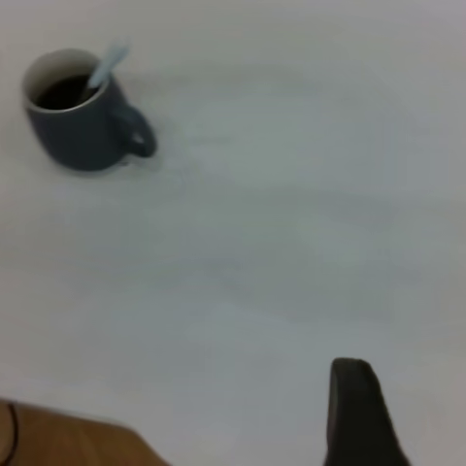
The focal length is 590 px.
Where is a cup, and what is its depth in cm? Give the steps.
Position in the image: (81, 136)
Edge pixels: (44, 147), (119, 87)
Apparent size = √((119 - 44)² + (147 - 87)²) = 96 px
Real size ≈ 8.6 cm
Distance from the camera = focal length · real size / apparent size = 590 · 8.6 / 96 = 52.9 cm
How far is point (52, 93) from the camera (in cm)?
51.9
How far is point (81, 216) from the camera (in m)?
0.544
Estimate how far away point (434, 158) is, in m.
0.551
